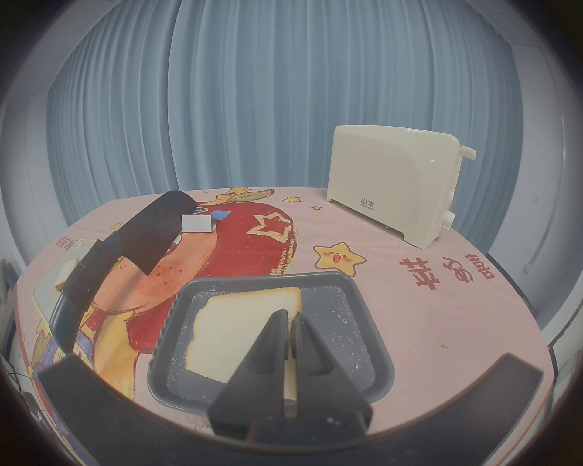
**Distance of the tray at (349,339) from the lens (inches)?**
approx. 3.8 in

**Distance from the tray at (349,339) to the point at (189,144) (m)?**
approx. 1.110 m

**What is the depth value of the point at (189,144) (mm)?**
approx. 763 mm

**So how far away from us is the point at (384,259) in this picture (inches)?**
approx. 6.8 in

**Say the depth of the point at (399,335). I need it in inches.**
approx. 3.8 in

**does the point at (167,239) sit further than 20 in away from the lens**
nope

